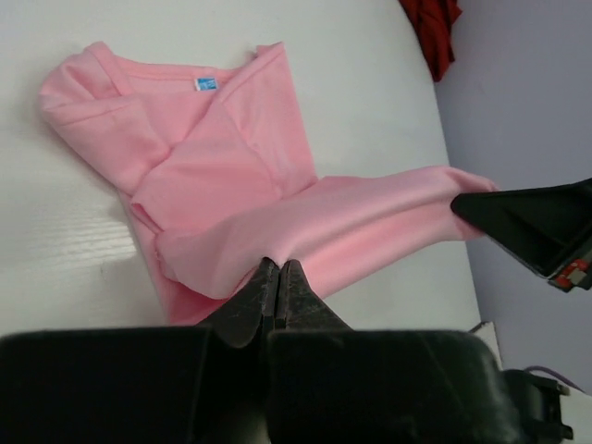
Taking 51 cm as the threshold, is the cloth at column 240, row 185 beyond it from the camera?
No.
Taking 8 cm as the threshold, is point column 281, row 248 beyond it from the camera?
Yes.
Taking 50 cm as the threshold, is point column 502, row 88 beyond it from the camera?
Yes.
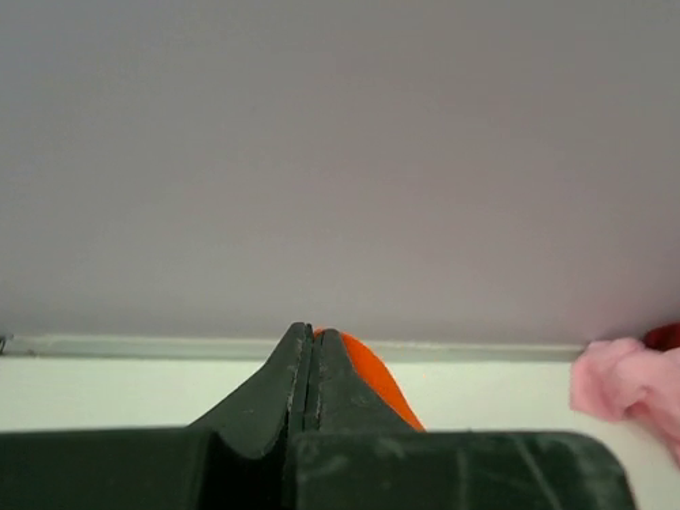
Taking 90 cm as the threshold, is point column 74, row 7 beyond it from the camera?
No.
Taking 4 cm as the threshold, is point column 289, row 426 beyond it from the camera?
Yes.
Taking 46 cm as the threshold, is the thin metal strip at column 147, row 347 beyond it from the camera?
Yes.
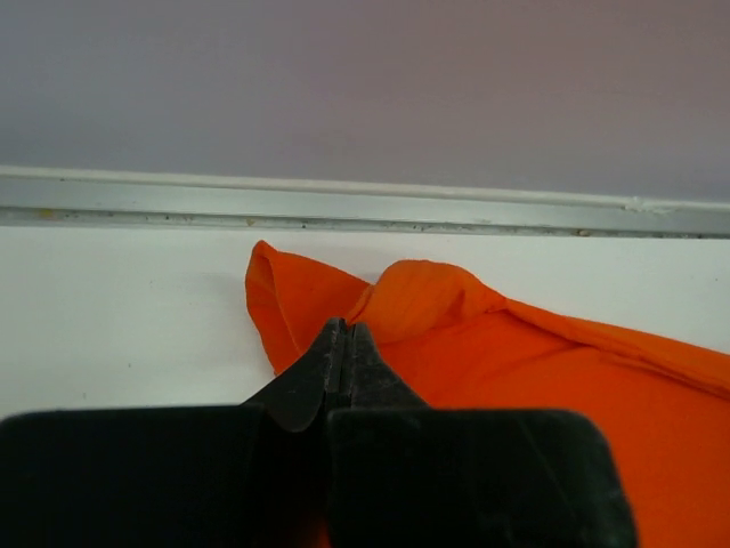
Taking 20 cm as the threshold, is the metal rail at column 343, row 206 beyond it from the camera?
Yes.
Taking 70 cm as the threshold, is point column 275, row 187 beyond it from the camera?
No.
Taking 2 cm as the threshold, is point column 24, row 457 beyond it from the camera?
Yes.
